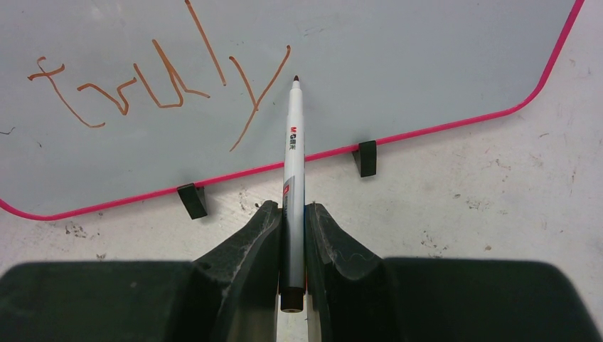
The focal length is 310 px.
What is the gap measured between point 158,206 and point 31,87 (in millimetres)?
124

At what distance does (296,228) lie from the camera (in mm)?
124

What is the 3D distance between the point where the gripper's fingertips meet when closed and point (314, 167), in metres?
0.121

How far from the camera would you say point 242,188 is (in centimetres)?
26.5

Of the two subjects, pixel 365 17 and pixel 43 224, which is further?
pixel 43 224

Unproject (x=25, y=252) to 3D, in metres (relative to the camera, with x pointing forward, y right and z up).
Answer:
(0.259, -0.232, -0.070)

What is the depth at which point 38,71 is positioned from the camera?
16.6cm

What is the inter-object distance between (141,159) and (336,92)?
145mm

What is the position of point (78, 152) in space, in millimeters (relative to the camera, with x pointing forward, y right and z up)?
(206, -149, 12)

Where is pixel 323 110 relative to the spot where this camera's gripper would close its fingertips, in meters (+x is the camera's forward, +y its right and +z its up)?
(0.065, 0.020, 0.060)

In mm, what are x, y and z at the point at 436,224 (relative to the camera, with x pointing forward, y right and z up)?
(248, 111, -44)

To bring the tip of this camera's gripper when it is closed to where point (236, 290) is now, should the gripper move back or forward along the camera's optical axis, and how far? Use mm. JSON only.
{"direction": "back", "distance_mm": 106}

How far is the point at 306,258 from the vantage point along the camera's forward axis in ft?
0.375

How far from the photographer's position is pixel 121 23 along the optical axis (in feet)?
0.514

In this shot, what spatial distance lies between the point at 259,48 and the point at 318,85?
45 millimetres

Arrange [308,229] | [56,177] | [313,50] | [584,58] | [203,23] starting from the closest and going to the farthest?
[308,229]
[203,23]
[313,50]
[56,177]
[584,58]

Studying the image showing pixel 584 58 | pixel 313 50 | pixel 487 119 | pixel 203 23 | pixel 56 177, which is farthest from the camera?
pixel 584 58

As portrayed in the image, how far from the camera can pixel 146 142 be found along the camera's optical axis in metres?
0.210

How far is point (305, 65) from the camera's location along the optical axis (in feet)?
0.621

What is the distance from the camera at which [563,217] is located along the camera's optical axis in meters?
0.245

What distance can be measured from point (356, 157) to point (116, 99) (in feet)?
0.574

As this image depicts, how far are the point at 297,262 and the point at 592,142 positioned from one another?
297 millimetres

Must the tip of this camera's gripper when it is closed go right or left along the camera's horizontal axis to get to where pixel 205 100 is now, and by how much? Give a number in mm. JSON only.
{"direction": "left", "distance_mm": 57}

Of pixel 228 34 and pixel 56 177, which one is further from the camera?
pixel 56 177

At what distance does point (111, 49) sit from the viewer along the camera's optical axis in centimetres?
16.4

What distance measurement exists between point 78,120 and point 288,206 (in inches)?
5.94
